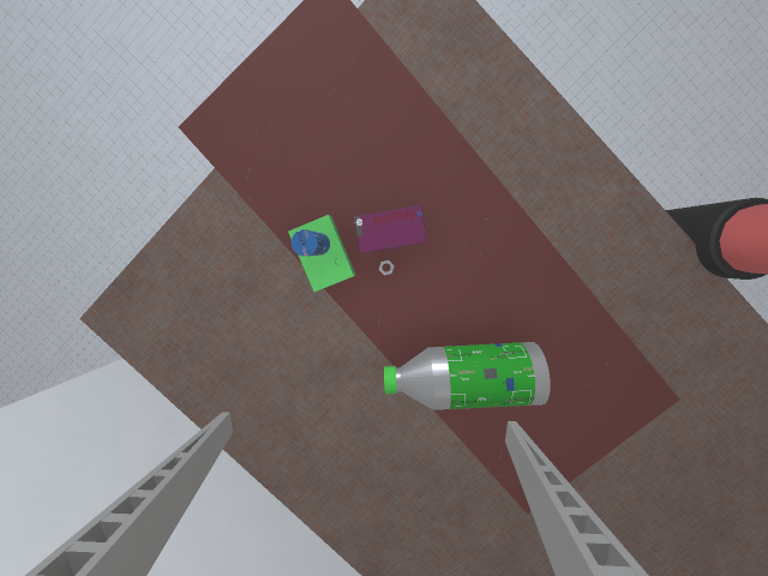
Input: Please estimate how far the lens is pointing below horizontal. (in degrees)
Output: ~83°.
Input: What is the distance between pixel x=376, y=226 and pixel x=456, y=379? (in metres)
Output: ~0.18 meters.
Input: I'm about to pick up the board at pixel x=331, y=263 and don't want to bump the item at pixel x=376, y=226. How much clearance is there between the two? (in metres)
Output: ~0.02 meters.
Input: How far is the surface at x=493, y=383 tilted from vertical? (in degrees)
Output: ~83°.
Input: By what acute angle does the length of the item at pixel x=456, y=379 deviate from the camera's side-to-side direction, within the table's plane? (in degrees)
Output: ~4°.
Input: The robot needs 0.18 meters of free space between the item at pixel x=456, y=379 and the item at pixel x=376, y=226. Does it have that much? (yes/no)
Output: No.
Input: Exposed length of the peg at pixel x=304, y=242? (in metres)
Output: ~0.06 meters.
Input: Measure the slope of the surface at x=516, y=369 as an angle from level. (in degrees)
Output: ~30°.
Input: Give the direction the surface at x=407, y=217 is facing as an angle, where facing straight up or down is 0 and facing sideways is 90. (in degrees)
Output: ~0°.
